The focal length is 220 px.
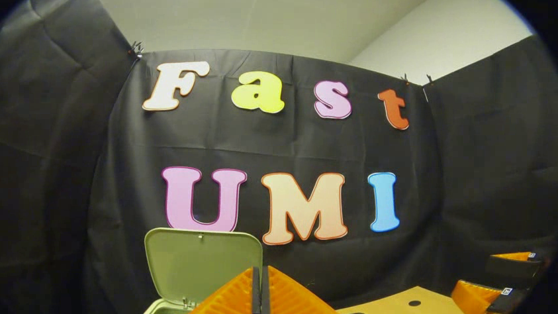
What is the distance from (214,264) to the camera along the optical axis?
0.877 ft

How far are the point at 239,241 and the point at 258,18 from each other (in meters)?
1.97

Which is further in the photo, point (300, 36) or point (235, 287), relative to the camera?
point (300, 36)

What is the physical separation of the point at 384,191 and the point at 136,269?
1.05m

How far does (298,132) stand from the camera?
0.80 m

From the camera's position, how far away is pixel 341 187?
2.490 feet

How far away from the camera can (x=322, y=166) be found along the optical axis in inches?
30.40

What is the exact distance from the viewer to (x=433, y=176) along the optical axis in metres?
0.81

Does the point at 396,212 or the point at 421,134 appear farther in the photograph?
the point at 421,134

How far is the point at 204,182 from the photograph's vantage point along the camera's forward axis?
665 millimetres

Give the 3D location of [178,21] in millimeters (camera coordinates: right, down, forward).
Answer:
(-878, -1434, 1356)

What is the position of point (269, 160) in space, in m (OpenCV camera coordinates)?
(-0.035, 0.015, 0.738)

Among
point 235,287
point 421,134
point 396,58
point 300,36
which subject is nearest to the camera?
point 235,287

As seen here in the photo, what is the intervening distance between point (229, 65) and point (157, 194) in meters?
0.68

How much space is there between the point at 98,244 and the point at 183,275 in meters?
0.61

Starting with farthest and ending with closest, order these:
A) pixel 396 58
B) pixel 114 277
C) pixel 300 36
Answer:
pixel 300 36, pixel 396 58, pixel 114 277

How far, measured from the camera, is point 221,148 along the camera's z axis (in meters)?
0.71

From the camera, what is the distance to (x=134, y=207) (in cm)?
59.5

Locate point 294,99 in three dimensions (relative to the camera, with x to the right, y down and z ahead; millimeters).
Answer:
(66, -271, 841)

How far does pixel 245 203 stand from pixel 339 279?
52.3 cm

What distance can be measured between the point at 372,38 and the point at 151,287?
2.70 meters

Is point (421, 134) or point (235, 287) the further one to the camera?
point (421, 134)

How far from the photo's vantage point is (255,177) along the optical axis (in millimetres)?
705
